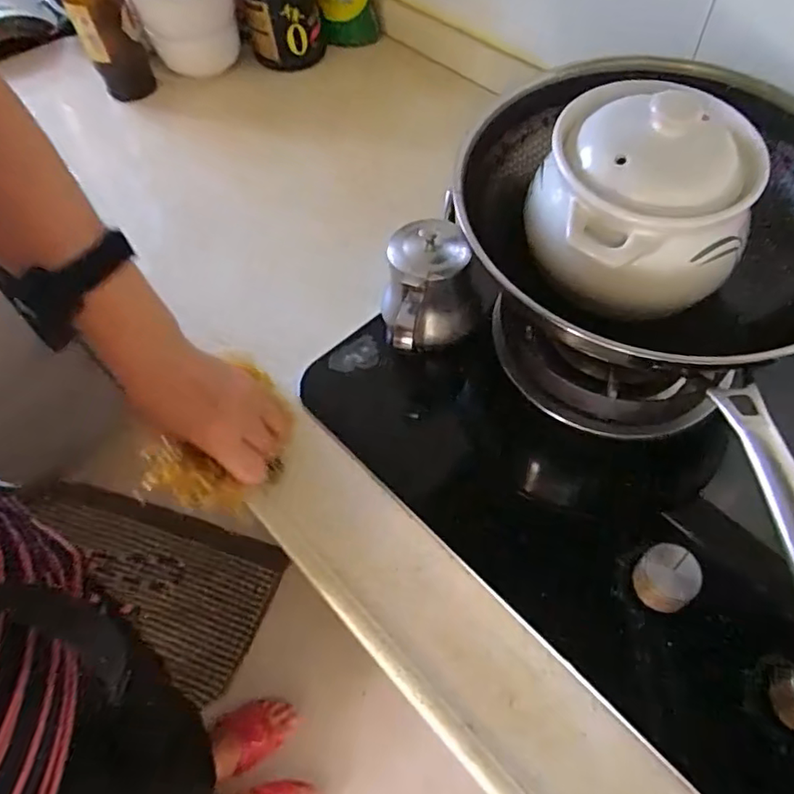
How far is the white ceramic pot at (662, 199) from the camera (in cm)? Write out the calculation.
Endpoints: (528, 188), (766, 188)
Actual span ~ 18.4 cm
Span in the image = 766 - 528 = 238 px
Focal length ~ 580 px
Depth = focal length * actual span / span in the image = 580 * 18.4 / 238 = 44.8 cm
